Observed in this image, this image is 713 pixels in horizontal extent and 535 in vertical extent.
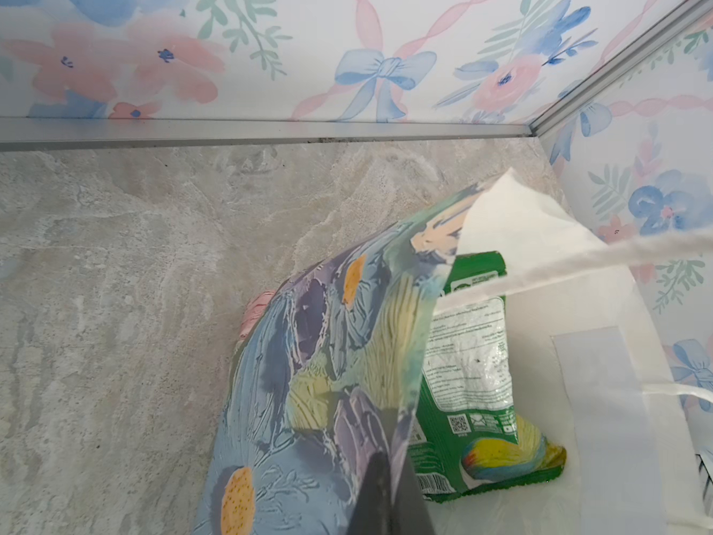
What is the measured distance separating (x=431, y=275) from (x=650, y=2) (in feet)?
2.408

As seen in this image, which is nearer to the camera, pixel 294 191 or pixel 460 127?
pixel 294 191

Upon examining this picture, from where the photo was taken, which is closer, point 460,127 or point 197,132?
point 197,132

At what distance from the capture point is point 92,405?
0.907 feet

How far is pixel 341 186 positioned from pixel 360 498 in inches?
15.39

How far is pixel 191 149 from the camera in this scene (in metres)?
0.370

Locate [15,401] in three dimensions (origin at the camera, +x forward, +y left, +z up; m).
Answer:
(0.260, 0.219, -0.081)

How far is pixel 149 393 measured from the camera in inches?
11.54

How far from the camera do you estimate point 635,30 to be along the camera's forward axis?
581 mm

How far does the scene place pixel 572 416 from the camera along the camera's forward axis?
209mm

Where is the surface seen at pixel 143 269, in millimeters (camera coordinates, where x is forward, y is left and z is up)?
(318, 172, -1)

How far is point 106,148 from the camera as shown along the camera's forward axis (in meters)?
0.338

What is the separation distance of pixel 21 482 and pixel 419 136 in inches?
21.32

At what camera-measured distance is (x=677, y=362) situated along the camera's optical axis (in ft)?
2.183

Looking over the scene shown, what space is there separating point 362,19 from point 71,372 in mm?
375

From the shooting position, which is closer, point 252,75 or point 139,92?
point 139,92

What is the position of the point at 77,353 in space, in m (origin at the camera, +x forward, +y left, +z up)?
(0.282, 0.197, -0.057)

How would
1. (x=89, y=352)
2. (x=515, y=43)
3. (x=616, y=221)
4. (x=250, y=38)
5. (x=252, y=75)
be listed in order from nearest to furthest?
(x=89, y=352) → (x=250, y=38) → (x=252, y=75) → (x=515, y=43) → (x=616, y=221)

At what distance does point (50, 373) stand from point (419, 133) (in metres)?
0.500

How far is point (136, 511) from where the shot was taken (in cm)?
26.8

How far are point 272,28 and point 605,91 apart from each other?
68.7cm

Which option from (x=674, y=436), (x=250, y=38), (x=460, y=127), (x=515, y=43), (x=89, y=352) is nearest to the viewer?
(x=674, y=436)

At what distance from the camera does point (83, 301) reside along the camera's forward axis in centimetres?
29.3
